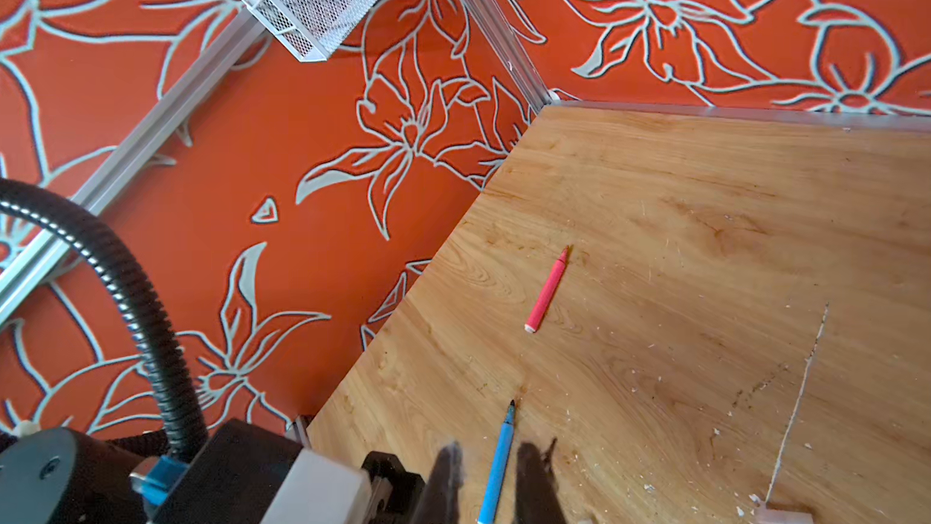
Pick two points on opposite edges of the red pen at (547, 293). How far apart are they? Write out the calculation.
Physical size ~ 12.7 cm
Opposite edges: (529, 332), (570, 245)
Apparent size = sqrt((570 - 529)**2 + (332 - 245)**2) = 96 px
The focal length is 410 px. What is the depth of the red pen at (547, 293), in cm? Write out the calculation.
Distance from the camera = focal length * physical size / apparent size = 410 * 12.7 / 96 = 54.2 cm
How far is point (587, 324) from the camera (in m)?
0.487
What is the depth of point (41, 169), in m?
0.475
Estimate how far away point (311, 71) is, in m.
0.608
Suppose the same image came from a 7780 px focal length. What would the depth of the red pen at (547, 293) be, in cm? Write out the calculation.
Distance from the camera = focal length * physical size / apparent size = 7780 * 12.7 / 96 = 1029.2 cm
